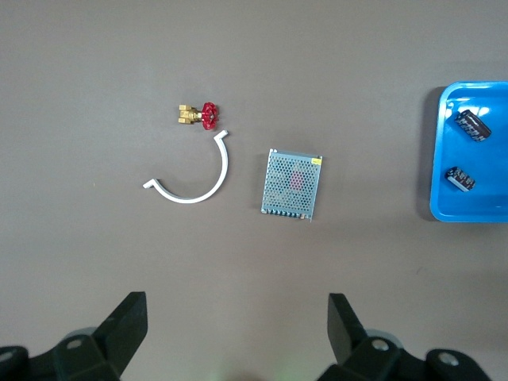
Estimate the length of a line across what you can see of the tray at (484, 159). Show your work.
True size ≈ 26.4 cm
Edges: (469, 82), (469, 221)
Apparent size = 221 - 82 = 139 px
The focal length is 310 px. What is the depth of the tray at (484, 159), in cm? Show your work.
Distance from the camera = focal length × true size / apparent size = 310 × 26.4 / 139 = 58.9 cm
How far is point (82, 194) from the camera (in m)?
0.64
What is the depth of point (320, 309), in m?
0.67
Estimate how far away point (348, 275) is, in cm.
65.3
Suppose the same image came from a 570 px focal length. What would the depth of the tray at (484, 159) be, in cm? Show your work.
Distance from the camera = focal length × true size / apparent size = 570 × 26.4 / 139 = 108.3 cm
